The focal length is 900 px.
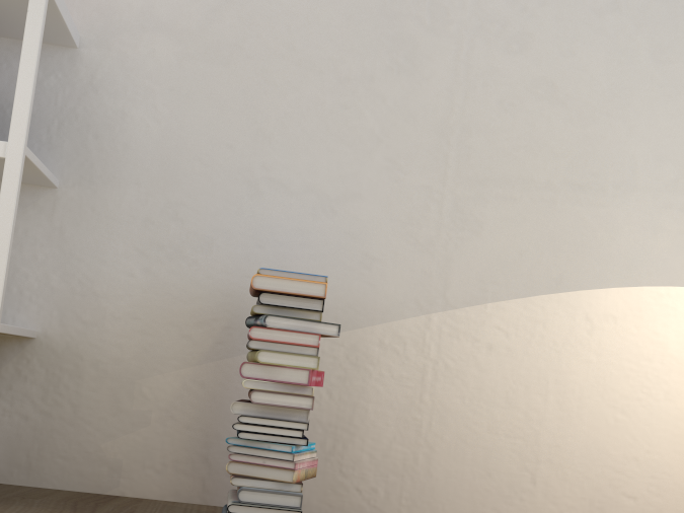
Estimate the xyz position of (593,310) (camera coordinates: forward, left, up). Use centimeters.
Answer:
(292, -81, -18)

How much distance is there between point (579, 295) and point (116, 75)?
163 centimetres

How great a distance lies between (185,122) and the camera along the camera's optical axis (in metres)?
2.84

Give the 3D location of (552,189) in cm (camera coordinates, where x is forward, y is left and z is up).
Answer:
(295, -69, 22)

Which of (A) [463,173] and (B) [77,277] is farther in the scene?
(A) [463,173]

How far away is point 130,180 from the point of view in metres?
2.80

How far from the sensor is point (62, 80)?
9.21 ft

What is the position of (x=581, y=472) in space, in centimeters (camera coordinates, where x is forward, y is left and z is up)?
(285, -76, -69)

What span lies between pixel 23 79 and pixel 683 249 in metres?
2.10

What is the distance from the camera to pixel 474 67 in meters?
2.97

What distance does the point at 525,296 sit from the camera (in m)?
2.90

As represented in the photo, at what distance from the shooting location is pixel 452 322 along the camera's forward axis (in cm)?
286

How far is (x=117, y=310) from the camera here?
8.99 feet

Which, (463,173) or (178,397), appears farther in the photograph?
(463,173)

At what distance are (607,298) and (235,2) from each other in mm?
1528

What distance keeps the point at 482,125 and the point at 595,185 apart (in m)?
0.42

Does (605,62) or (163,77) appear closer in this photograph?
(163,77)

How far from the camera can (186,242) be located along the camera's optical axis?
2790mm

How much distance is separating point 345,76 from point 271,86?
0.79ft

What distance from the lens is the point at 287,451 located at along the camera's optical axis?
7.58 ft

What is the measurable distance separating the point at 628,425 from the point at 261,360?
1291 mm
